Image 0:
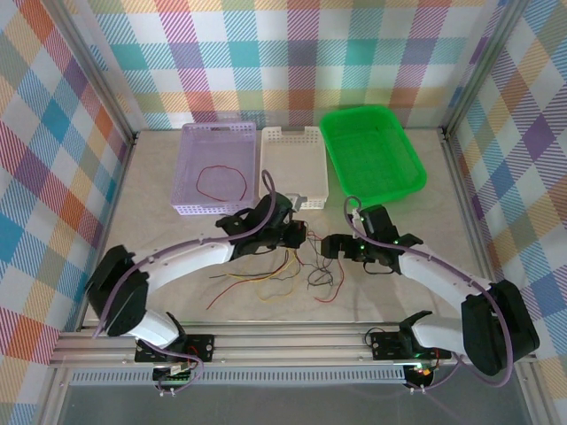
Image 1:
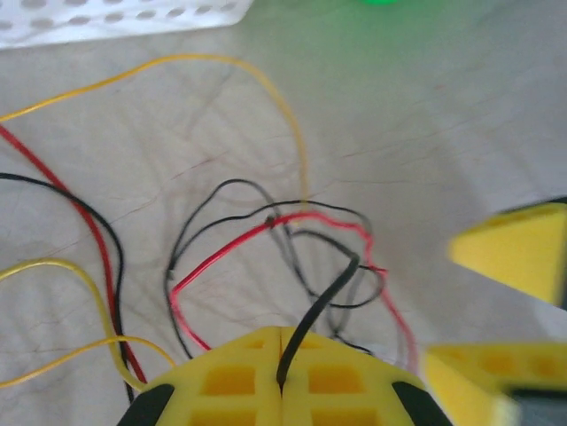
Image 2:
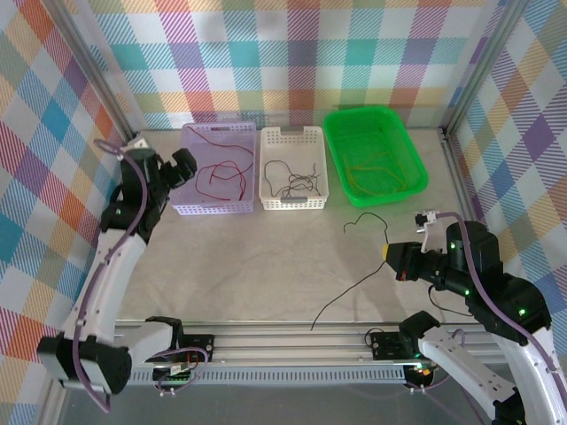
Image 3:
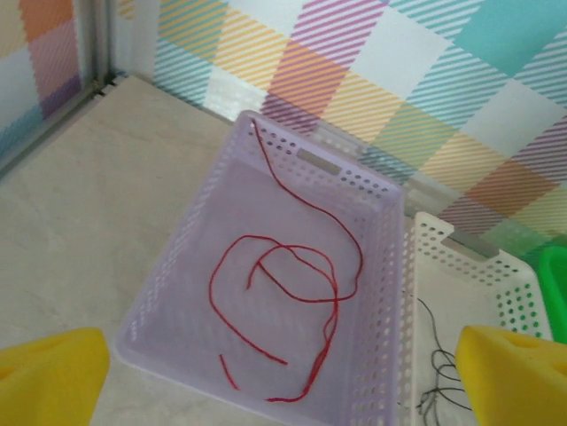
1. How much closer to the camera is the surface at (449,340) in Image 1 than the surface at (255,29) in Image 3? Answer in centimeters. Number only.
19.6
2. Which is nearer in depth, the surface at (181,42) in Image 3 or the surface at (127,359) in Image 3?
surface at (127,359) in Image 3
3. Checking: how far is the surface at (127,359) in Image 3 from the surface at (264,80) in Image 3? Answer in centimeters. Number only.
39.9
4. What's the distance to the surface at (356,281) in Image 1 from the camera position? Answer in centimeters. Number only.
22.8
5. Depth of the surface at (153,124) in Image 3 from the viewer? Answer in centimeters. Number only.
50.4
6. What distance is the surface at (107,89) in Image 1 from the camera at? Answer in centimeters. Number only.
17.7
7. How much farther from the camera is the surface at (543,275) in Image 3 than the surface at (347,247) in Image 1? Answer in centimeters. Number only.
26.2
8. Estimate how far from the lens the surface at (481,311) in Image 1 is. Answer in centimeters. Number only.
27.3
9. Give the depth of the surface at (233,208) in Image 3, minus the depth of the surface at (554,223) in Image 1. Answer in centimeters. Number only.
29.1
